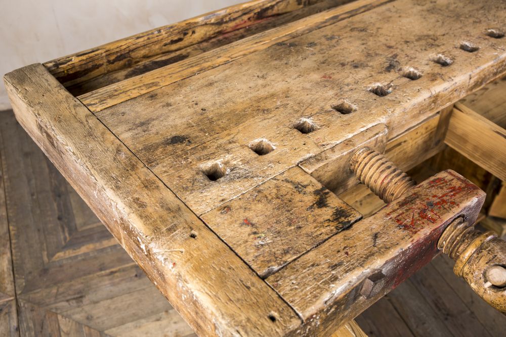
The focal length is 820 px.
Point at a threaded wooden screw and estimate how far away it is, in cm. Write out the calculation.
Position in the image: (380, 174)
Opposite edges: (353, 155), (405, 192)
Span in pixels = √((405 - 353)² + (192 - 155)²) = 64 px
Real span ≈ 11.0 cm
Distance = focal length × real span / span in pixels = 820 × 11.0 / 64 = 140.9 cm
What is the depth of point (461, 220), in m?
1.33
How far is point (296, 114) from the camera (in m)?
1.51
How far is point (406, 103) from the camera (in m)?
1.51
